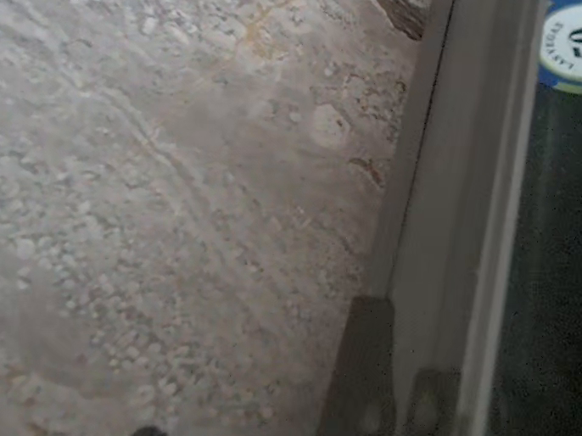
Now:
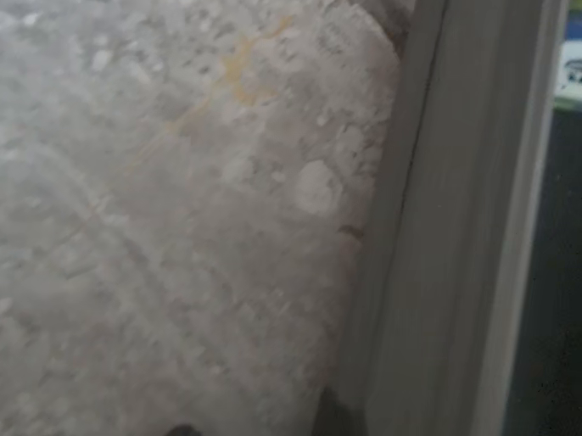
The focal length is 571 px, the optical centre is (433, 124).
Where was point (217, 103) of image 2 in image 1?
[241, 58]
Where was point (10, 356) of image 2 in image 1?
[92, 245]
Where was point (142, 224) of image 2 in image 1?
[187, 150]
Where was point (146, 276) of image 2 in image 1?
[192, 190]
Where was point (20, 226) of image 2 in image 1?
[96, 148]
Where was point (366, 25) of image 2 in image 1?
out of view
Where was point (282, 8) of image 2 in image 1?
out of view
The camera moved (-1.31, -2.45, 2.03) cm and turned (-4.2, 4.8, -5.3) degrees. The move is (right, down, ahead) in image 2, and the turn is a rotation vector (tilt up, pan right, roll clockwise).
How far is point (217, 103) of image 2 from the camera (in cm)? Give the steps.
Same point in image 1: (241, 58)
Lens distortion: small
With the camera's turn undone = (241, 58) rotated by (4.2, -4.8, 5.3) degrees = (193, -8)
Disparity in y = -8 - 103 = -111 px
Pixels from centre = -8 - 124 = -132 px
Depth = (focal length · move down - pixels from centre · move ahead) / disparity = (571 · (-2.45) - (-132) · 2.03) / (-111) = (-1398.95 - (-267.96)) / (-111) = -1130.99 / (-111) = 10.2 cm
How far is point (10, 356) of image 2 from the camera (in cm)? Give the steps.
Same point in image 1: (92, 245)
Lens distortion: small, but non-square pixels can throw off triangulation
Depth ≈ 8.4 cm
